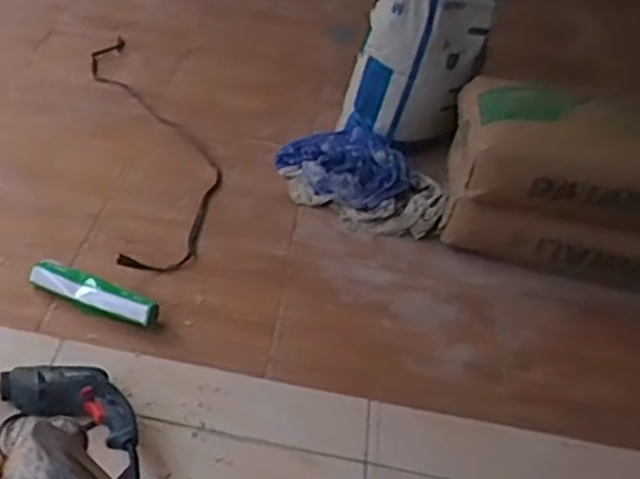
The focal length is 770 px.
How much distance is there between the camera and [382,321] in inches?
57.16

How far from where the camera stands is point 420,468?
3.712 feet

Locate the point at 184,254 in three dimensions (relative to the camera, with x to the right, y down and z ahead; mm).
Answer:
(-265, 30, 1486)

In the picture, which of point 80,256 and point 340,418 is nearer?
point 340,418

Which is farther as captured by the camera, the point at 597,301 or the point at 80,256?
the point at 597,301

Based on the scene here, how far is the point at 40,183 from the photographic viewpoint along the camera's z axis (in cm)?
157.9

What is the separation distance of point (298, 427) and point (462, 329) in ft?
1.51

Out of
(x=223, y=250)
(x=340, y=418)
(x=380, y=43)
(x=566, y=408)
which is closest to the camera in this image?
(x=340, y=418)

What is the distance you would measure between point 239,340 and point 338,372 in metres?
0.18

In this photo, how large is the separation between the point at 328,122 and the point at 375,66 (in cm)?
32.1

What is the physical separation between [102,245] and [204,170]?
332 mm

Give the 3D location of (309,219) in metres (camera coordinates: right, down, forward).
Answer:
(-0.026, -0.041, 1.645)

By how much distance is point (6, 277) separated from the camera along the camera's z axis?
1366mm

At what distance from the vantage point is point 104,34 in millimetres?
2102

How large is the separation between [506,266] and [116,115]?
974 mm

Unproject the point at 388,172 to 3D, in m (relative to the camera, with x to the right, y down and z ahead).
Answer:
(0.138, -0.141, 1.682)

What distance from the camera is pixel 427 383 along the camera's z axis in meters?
1.35

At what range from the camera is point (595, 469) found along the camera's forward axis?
118.2 cm

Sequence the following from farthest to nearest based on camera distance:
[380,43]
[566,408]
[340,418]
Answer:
[380,43]
[566,408]
[340,418]

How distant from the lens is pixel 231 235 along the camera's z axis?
1.57 m

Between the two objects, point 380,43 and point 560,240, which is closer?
point 560,240

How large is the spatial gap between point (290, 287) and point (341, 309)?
4.03 inches

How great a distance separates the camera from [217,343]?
1.31 m
